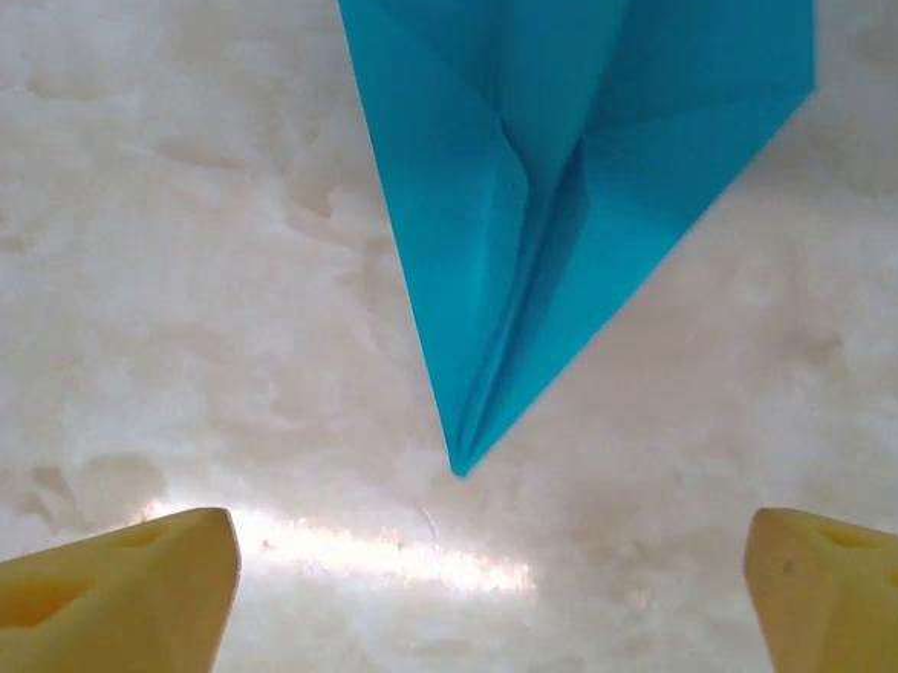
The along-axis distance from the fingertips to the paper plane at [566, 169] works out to 0.082 m.
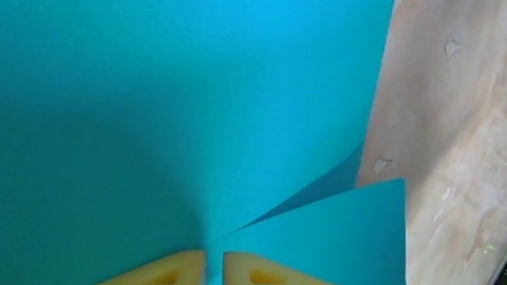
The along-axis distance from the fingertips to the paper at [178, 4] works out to 0.005 m.
